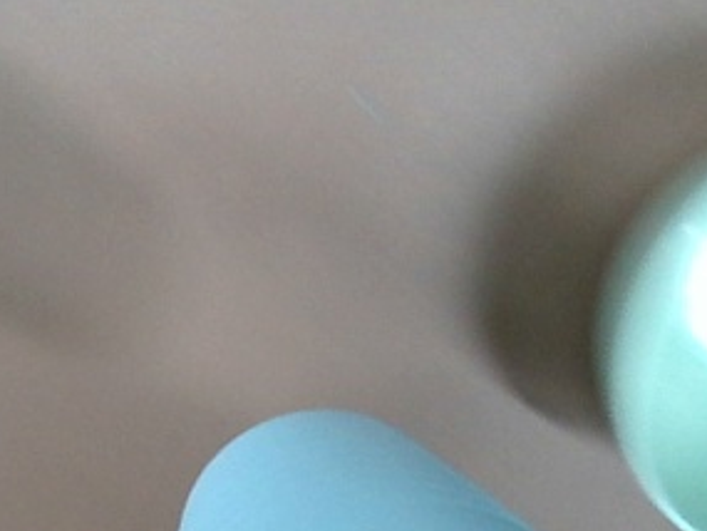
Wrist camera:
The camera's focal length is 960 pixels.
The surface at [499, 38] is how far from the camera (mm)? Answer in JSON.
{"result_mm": 287}
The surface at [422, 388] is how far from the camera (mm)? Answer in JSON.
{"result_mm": 316}
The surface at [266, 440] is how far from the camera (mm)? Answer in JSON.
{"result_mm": 190}
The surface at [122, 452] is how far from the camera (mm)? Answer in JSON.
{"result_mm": 305}
